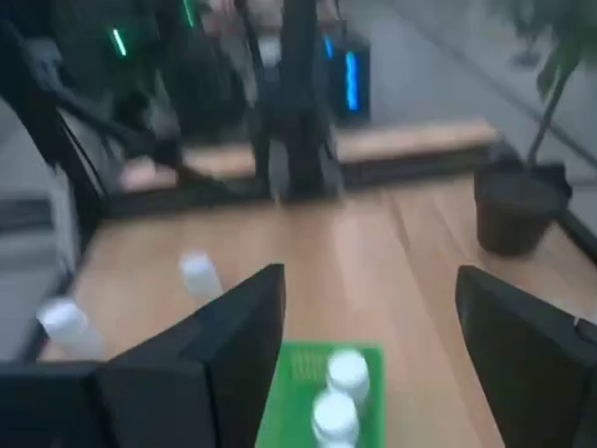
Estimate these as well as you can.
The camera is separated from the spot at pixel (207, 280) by 506 mm.
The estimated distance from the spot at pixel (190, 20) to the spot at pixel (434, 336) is 427 mm.
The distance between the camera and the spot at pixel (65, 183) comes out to 642 mm.
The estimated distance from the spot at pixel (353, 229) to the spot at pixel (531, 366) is 566 mm.
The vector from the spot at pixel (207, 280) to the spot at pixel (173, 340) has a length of 450 mm.
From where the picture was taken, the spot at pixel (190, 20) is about 390 mm away.
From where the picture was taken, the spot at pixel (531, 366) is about 69 mm away.
